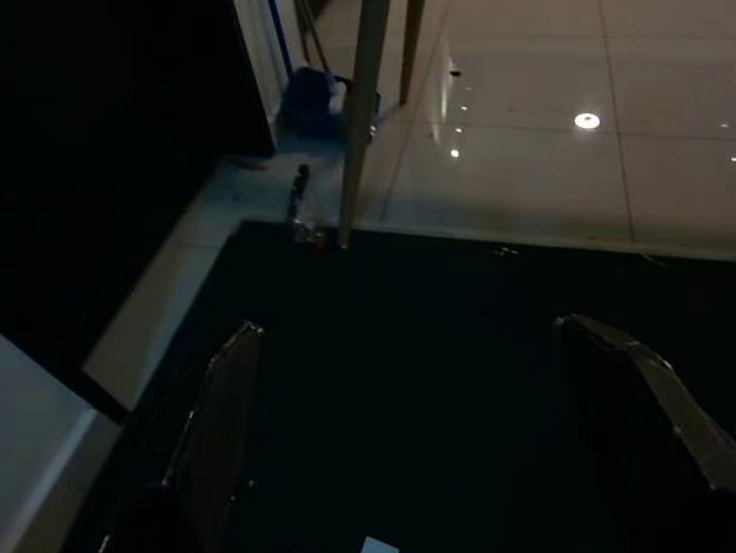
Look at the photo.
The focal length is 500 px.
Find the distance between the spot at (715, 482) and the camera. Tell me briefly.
0.064 m, roughly.
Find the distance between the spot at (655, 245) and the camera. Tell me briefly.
1.054 m, roughly.
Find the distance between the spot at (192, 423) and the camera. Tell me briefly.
0.075 m, roughly.
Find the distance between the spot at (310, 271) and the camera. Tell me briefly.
1.094 m, roughly.
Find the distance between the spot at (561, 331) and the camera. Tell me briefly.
0.109 m, roughly.
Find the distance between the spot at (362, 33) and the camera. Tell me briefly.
0.814 m, roughly.
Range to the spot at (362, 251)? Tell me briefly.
It's about 1.113 m away.
